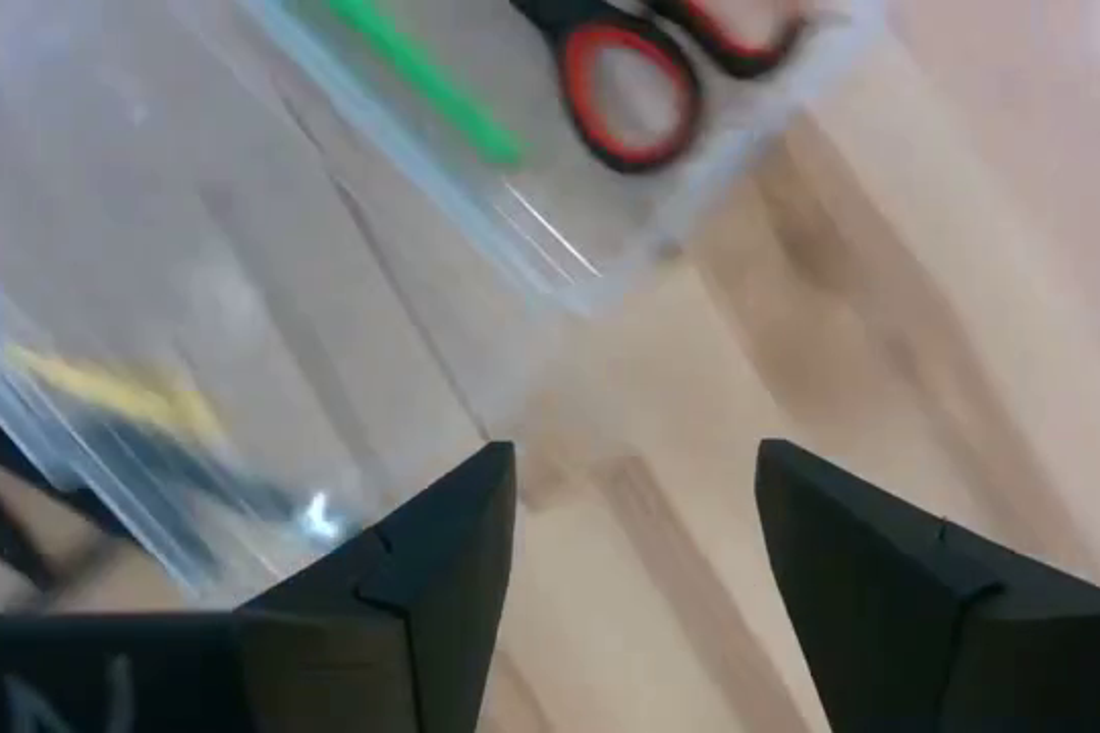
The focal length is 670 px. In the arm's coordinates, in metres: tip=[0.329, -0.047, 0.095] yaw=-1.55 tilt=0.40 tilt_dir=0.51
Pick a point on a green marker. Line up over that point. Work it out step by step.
Green marker: at (498, 145)
Going straight down, the gripper lands at: (682, 421)
Error right in the picture ~ -0.060 m
Error up in the picture ~ 0.089 m
Picture right, in the arm's axes = (cos(yaw), sin(yaw)) = (cos(-1.55), sin(-1.55)) = (0.021, -1.000)
Picture up, in the arm's axes = (-sin(yaw), cos(yaw)) = (1.000, 0.021)
Move = error right * picture right + error up * picture up = -0.060 * (0.021, -1.000) + 0.089 * (1.000, 0.021) = (0.088, 0.062) m
New position = tip + move = (0.329, -0.047) + (0.088, 0.062) = (0.417, 0.015) m
Distance to move = sqrt(0.088**2 + 0.062**2) = 0.108 m
Lined up before the move (within 0.02 m)? 0.108 >= 0.02, so no
